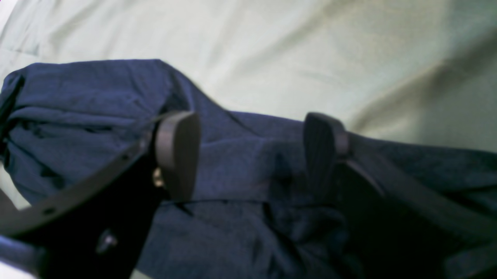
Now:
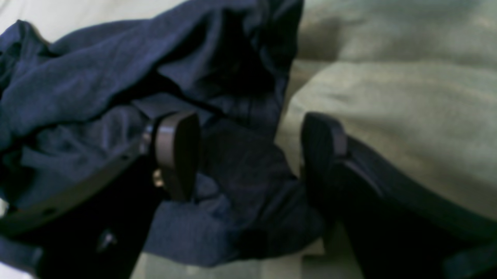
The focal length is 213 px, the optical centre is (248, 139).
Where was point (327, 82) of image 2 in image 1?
hidden
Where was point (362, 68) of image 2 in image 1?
hidden
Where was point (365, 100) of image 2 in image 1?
hidden
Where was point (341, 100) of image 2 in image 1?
hidden
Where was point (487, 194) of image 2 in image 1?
out of view
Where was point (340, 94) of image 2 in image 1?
hidden
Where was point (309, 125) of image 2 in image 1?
on the gripper
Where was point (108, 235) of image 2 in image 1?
on the gripper
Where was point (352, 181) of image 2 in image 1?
on the gripper
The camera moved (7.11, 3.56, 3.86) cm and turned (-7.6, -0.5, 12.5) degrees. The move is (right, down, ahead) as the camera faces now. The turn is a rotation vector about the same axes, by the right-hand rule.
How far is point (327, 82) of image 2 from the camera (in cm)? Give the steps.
In image 1: hidden, so can't triangulate
Depth ~ 11.7 cm
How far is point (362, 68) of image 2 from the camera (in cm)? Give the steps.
In image 1: hidden, so can't triangulate
Depth ~ 11.1 cm
